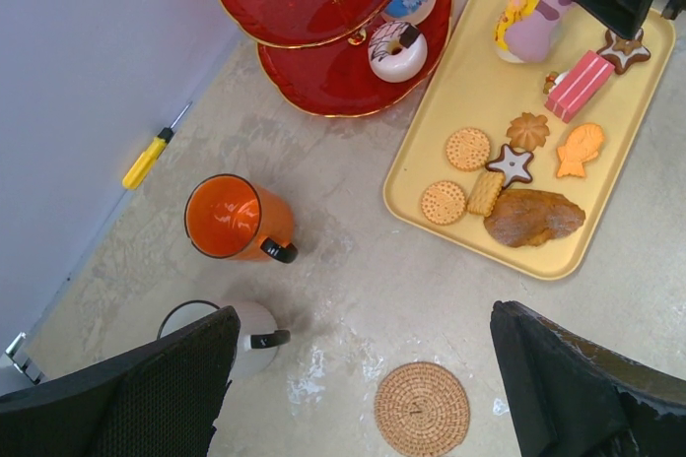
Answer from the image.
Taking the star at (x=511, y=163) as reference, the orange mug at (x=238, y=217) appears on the left side in the photo.
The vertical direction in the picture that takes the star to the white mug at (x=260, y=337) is down.
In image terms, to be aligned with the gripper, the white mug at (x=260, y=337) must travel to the right.
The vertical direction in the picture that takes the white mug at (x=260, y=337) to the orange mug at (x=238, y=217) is up.
